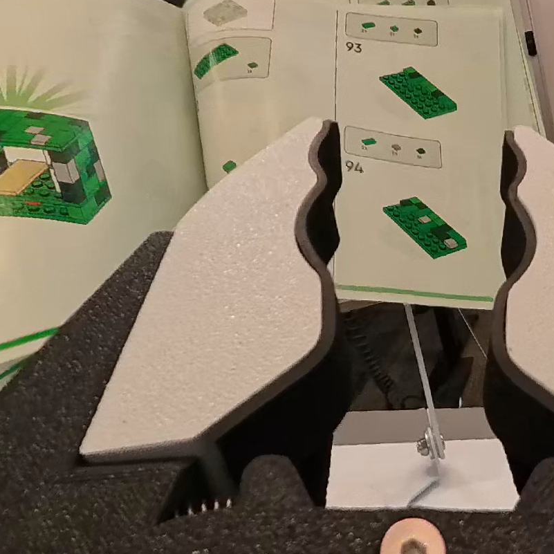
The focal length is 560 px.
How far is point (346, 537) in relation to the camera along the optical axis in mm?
56

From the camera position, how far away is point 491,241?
10.58 inches

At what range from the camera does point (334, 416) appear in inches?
3.25

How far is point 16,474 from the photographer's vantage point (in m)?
0.073

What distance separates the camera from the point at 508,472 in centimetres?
36.6

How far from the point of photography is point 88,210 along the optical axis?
28.5 centimetres

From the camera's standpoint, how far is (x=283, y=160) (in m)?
0.110
